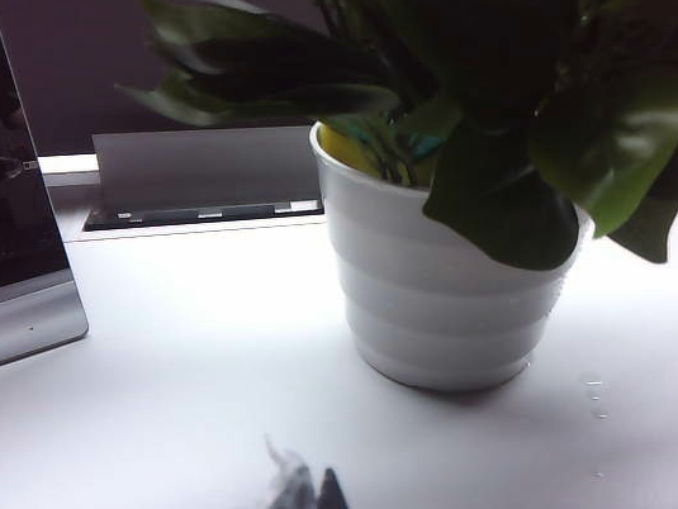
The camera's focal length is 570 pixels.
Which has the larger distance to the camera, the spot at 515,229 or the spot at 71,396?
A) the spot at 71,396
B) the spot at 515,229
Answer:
A
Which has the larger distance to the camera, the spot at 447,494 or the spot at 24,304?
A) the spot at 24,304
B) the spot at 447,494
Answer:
A
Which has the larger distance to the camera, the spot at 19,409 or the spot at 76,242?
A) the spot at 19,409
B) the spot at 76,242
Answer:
B
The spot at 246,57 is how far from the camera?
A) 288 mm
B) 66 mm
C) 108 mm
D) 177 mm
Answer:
D
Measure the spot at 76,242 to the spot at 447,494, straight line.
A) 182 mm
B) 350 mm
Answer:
B
